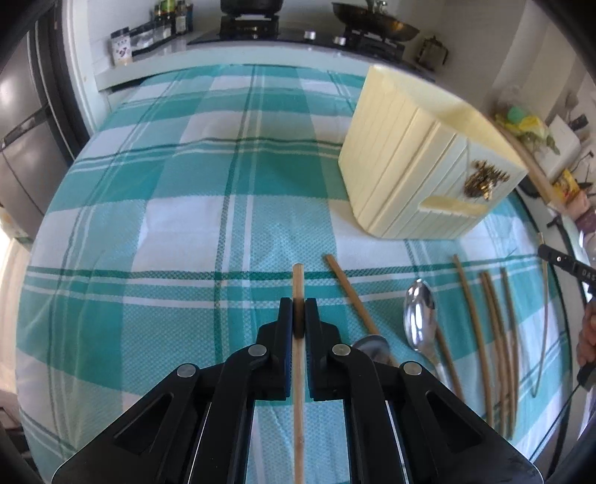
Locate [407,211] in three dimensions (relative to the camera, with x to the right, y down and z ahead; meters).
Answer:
(0.090, -0.029, 0.171)

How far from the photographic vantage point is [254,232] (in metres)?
0.189

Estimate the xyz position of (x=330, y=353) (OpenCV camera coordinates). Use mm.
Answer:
(12, 36, 72)

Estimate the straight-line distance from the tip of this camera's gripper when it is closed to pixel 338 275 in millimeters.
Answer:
61

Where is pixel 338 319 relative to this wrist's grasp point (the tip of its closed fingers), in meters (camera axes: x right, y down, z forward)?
(0.032, 0.020, 0.034)

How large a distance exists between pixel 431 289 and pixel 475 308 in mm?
63

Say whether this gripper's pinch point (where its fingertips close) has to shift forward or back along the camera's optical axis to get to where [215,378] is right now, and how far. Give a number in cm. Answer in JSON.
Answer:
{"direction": "back", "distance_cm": 6.8}

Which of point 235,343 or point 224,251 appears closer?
point 235,343

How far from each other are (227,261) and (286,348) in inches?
4.43

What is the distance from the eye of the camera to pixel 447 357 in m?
0.155

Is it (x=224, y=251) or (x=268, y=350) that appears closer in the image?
(x=268, y=350)

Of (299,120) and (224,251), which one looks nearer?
(224,251)

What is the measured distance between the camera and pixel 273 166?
232mm

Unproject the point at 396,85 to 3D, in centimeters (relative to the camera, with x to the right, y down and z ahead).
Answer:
(7.3, -11.7, 12.6)

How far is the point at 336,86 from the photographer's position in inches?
15.31

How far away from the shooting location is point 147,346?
13.0cm

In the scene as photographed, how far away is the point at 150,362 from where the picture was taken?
12.4 cm

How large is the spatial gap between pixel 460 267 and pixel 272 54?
0.543m

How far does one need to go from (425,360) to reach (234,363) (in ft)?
0.544

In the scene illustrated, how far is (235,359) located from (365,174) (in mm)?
178

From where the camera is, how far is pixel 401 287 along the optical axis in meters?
0.185

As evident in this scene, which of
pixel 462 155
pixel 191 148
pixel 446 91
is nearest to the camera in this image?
pixel 462 155

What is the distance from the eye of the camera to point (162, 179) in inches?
8.08

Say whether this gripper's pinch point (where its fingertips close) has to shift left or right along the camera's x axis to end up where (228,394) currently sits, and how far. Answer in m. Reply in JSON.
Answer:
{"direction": "left", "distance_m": 0.018}

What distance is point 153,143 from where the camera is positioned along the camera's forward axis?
9.24 inches

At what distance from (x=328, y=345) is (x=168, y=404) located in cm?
5.8

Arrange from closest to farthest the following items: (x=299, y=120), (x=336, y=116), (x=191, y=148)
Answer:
(x=191, y=148)
(x=299, y=120)
(x=336, y=116)
